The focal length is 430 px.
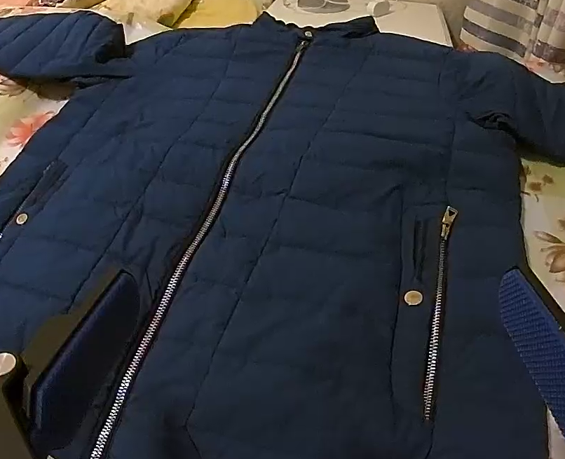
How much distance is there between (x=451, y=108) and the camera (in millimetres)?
427

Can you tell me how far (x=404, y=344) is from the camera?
265mm

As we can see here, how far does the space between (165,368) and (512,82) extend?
449 mm

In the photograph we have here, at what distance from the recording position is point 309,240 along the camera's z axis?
32.2 cm

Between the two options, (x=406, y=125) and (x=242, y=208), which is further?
(x=406, y=125)

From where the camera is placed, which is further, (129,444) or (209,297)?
(209,297)

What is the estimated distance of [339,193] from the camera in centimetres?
35.3

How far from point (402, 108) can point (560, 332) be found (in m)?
0.40

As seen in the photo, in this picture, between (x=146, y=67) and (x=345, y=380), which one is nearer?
(x=345, y=380)

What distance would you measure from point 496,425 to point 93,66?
579 millimetres

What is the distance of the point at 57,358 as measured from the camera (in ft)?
0.26

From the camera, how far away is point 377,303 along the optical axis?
28.4 centimetres

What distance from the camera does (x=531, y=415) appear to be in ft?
0.72

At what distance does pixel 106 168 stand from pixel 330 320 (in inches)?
10.06

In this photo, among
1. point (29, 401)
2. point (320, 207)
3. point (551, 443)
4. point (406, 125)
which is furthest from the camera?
point (406, 125)

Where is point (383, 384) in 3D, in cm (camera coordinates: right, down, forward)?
(5.9, 9.7, 24.9)

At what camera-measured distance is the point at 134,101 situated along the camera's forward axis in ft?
1.59

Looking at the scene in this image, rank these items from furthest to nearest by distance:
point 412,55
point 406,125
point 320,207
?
1. point 412,55
2. point 406,125
3. point 320,207

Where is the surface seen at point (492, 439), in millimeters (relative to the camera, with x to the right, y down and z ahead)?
(119, 132, 216)

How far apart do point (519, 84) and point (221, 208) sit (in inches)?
14.16

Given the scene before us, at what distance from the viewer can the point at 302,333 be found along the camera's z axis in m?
0.27

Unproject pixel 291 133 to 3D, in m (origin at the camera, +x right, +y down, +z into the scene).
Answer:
(0.008, -0.094, 0.417)

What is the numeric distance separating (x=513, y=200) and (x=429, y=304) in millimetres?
141
